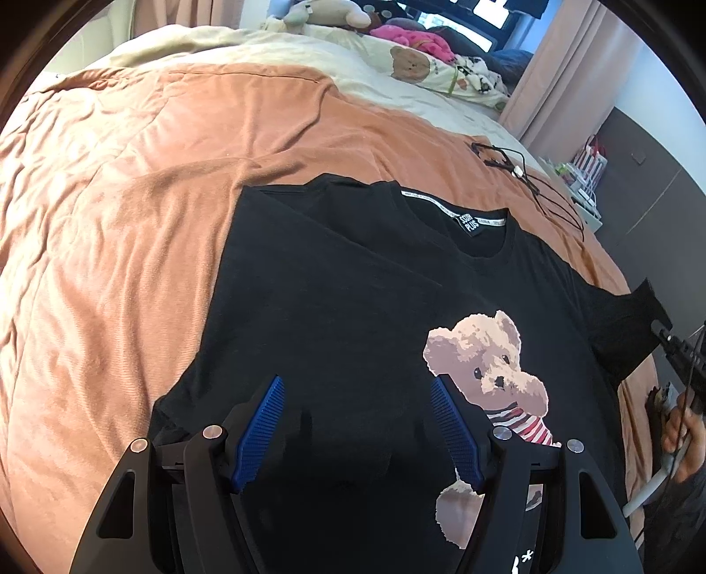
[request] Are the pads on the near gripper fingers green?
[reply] No, they're blue.
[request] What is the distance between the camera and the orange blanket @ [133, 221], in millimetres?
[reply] Approximately 188 millimetres.
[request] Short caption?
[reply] Black bear T-shirt on a bed
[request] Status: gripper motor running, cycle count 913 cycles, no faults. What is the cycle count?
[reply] The cycle count is 913 cycles.
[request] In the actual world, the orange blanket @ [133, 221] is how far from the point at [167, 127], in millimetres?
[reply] About 215 millimetres, straight-line.
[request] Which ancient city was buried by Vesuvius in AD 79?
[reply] Pompeii was buried when Mount Vesuvius erupted in AD 79.
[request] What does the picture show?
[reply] A black T-shirt with a teddy bear print lies on an orange blanket on a bed, with gripper jaws in the foreground and a hand holding a tool at the right edge.
